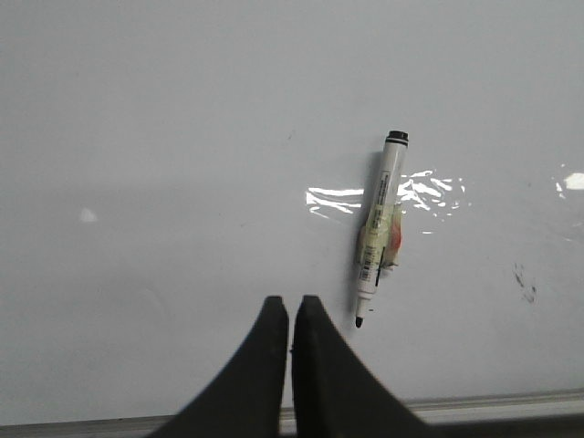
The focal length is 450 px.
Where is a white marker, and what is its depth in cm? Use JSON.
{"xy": [376, 236], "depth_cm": 30.3}
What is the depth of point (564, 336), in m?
0.34
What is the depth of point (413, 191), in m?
0.33
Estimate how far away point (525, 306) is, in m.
0.33
